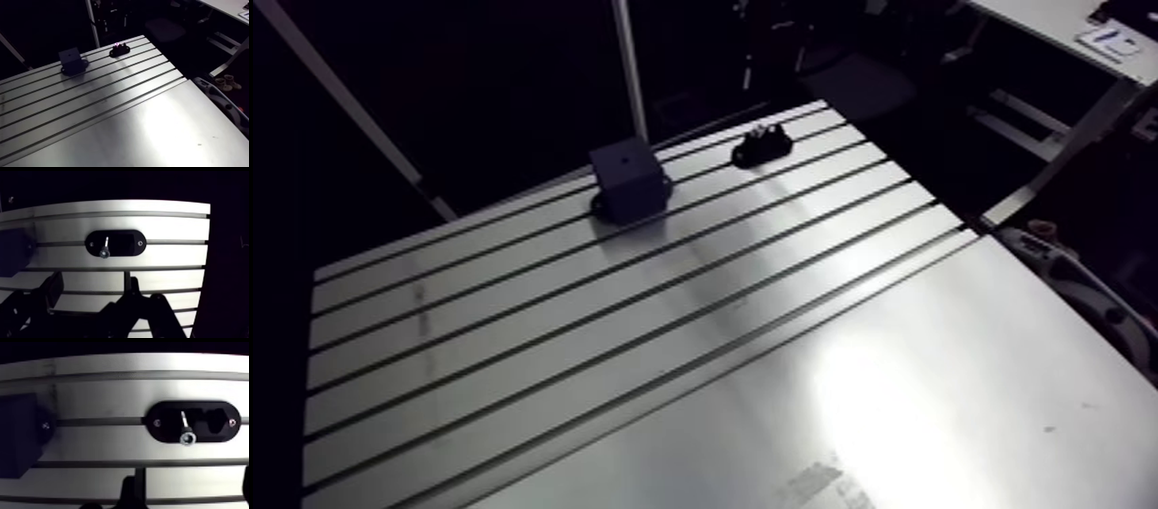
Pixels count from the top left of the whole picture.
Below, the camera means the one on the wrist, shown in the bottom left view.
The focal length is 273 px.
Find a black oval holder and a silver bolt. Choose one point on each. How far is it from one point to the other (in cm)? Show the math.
Black oval holder: pixel (203, 436), depth: about 29.1 cm
Silver bolt: pixel (187, 439), depth: about 25.1 cm
Offset in the image plane: about 2.3 cm
Depth offset = 29.1 - 25.1 = 4.0 cm
Total distance = sqrt(offset in the image plane^2 + depth offset^2) = sqrt(2.3^2 + 4.0^2) = 4.6 cm
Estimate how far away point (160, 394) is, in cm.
28.9
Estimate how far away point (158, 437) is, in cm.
29.2
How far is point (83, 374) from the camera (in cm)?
28.7
